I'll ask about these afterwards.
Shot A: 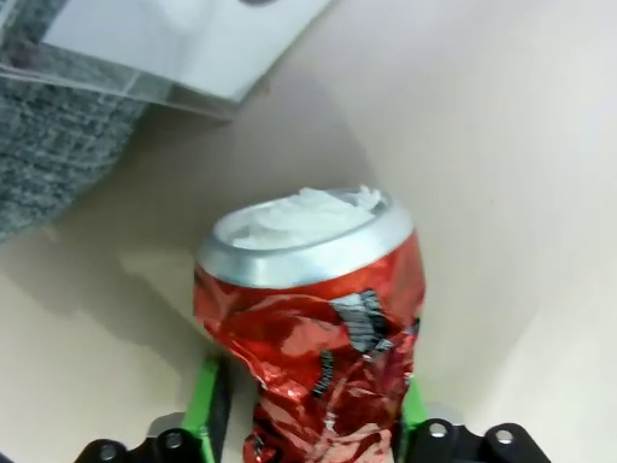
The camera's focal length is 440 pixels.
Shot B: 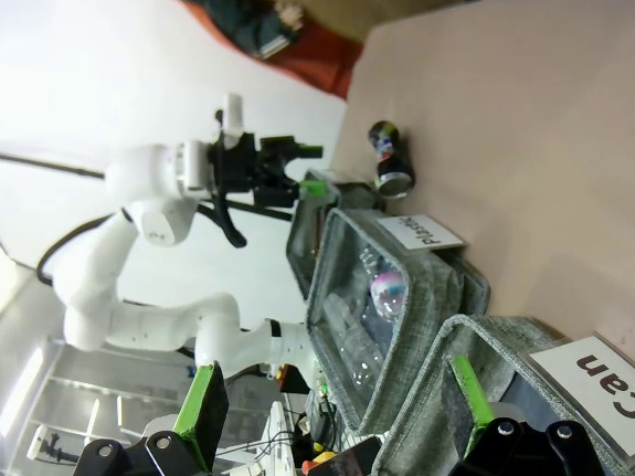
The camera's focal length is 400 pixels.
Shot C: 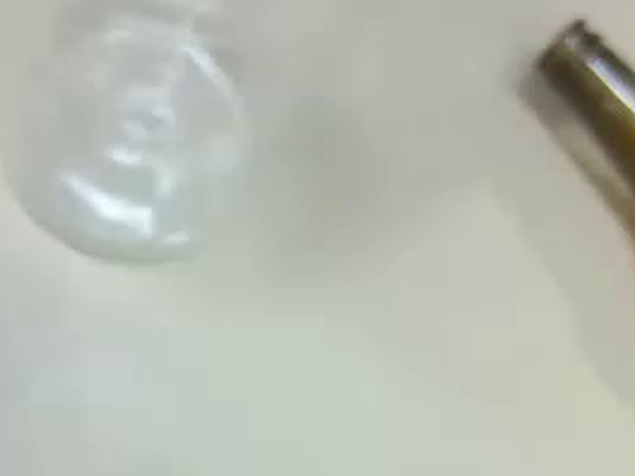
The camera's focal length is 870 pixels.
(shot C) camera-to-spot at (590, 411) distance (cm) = 29.7
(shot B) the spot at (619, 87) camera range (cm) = 26.5
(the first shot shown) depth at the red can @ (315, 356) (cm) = 9.5
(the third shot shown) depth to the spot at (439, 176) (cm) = 30.5
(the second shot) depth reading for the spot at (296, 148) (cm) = 63.2
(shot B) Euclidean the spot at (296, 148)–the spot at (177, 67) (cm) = 84.9
